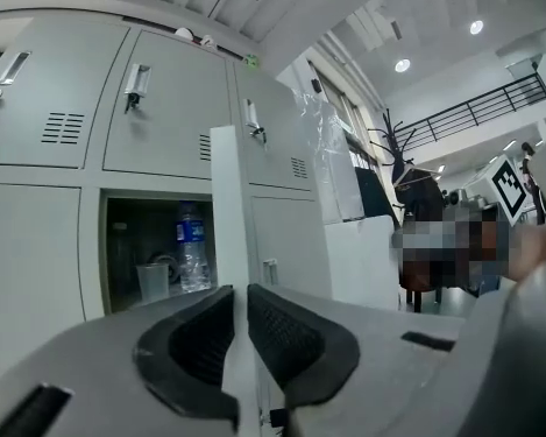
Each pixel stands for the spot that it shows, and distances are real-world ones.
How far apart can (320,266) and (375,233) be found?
0.614 ft

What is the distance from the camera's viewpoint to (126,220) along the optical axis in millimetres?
384

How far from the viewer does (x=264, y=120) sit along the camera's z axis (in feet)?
1.544

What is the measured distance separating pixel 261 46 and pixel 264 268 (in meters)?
1.805

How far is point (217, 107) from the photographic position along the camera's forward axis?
0.358 m

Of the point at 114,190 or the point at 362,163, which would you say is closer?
the point at 114,190

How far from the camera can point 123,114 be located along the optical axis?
0.210 m

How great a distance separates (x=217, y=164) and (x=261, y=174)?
12.53 inches

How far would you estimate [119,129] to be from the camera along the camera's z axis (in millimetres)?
205

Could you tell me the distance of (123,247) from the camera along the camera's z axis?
37.4 cm

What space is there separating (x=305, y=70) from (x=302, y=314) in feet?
9.610

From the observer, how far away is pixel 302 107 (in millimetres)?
726

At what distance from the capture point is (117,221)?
14.15 inches

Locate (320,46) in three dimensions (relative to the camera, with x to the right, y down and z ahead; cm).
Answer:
(130.2, -383.7, 296.1)

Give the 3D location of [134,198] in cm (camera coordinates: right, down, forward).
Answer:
(-23.2, -3.0, 23.8)

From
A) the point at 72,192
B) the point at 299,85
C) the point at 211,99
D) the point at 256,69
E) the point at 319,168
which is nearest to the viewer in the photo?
the point at 72,192

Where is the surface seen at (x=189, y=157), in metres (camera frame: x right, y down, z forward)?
(-0.159, -0.116, 0.298)

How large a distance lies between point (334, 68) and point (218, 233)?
16.798 ft

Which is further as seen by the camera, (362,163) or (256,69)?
(362,163)

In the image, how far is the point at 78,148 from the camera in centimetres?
15.7

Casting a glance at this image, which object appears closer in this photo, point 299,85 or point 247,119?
point 247,119

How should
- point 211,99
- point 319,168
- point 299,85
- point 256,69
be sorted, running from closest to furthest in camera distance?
point 211,99, point 256,69, point 319,168, point 299,85

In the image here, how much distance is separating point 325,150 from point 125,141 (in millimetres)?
747
